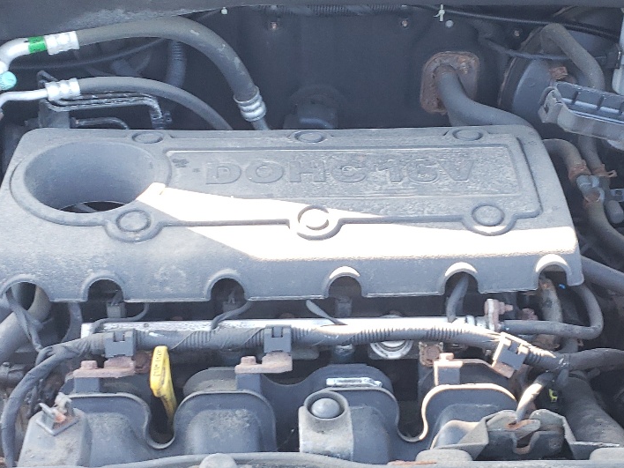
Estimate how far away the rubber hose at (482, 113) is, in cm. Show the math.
Opposite edges: (441, 65), (527, 126)
Actual size ~ 10.5 cm
Apparent size = sqrt((527 - 441)**2 + (126 - 65)**2) = 105 px
Focal length ~ 1060 px
Depth = focal length * actual size / apparent size = 1060 * 10.5 / 105 = 106.0 cm
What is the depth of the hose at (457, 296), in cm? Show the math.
Opposite edges: (462, 272), (451, 321)
Actual size ~ 4.2 cm
Apparent size = sqrt((462 - 451)**2 + (321 - 272)**2) = 50 px
Depth = focal length * actual size / apparent size = 1060 * 4.2 / 50 = 89.0 cm
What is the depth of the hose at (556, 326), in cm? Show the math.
Opposite edges: (503, 330), (588, 287)
Actual size ~ 8.0 cm
Apparent size = sqrt((588 - 503)**2 + (330 - 287)**2) = 95 px
Depth = focal length * actual size / apparent size = 1060 * 8.0 / 95 = 89.3 cm
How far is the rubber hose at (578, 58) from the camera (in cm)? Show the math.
Opposite edges: (548, 23), (603, 90)
Actual size ~ 8.5 cm
Apparent size = sqrt((603 - 548)**2 + (90 - 23)**2) = 87 px
Depth = focal length * actual size / apparent size = 1060 * 8.5 / 87 = 103.6 cm
